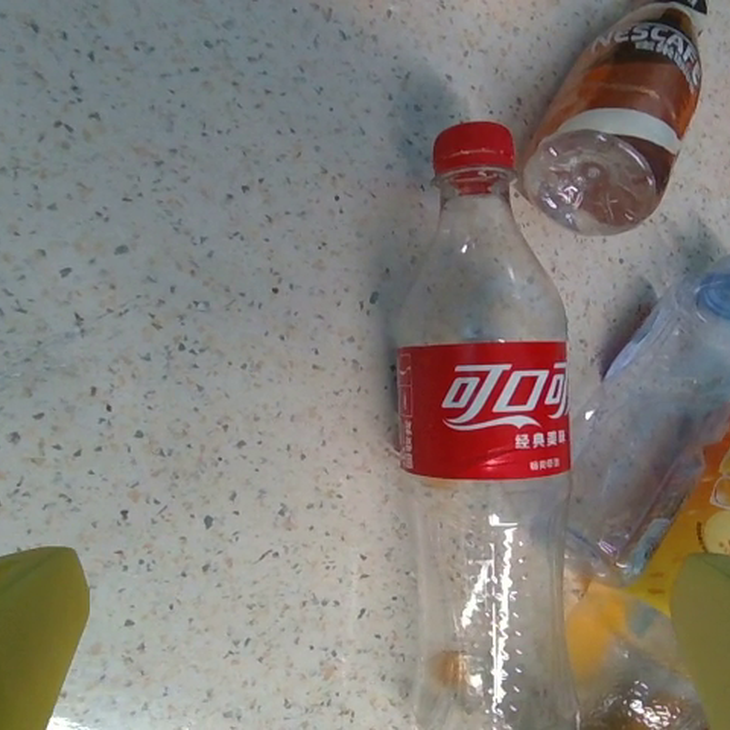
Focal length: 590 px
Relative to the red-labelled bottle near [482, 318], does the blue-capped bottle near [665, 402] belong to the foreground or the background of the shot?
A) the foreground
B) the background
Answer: B)
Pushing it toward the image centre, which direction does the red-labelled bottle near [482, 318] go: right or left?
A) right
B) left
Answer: B)
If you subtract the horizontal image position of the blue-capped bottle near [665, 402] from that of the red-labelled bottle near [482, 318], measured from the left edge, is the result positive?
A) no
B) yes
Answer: A)
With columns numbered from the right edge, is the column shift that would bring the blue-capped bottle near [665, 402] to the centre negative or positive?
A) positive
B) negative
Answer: A)
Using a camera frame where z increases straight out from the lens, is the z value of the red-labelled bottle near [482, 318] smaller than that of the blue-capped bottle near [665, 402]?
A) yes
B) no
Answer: A)
